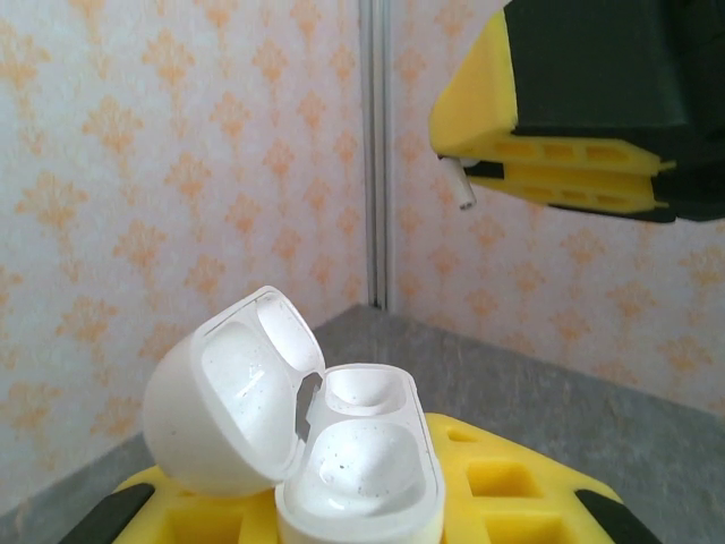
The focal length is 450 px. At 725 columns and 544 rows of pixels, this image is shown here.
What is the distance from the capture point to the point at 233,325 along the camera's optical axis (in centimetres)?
7.2

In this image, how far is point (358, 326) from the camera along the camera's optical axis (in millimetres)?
751

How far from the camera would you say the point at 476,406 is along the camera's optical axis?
0.555 meters

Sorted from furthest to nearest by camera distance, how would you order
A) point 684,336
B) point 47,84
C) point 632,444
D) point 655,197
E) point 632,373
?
point 632,373
point 684,336
point 632,444
point 47,84
point 655,197

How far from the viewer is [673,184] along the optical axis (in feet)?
0.412

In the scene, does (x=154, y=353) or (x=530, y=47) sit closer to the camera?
(x=530, y=47)

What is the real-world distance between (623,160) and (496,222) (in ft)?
1.946

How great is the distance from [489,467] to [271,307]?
0.050 m

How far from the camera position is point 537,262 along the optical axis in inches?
26.15

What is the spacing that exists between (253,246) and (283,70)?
23.8 centimetres

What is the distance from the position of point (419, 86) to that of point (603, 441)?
1.786 ft

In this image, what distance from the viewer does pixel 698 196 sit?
0.401 ft

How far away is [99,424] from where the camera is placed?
1.604ft

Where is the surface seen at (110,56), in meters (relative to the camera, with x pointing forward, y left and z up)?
(0.425, 0.237, 0.209)

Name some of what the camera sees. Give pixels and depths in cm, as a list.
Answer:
- open white charging case (307, 421): 7.5 cm

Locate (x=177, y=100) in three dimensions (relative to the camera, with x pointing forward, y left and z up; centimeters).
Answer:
(48.6, 19.7, 18.9)

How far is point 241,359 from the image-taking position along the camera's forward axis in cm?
6.8

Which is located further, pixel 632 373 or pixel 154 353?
pixel 632 373
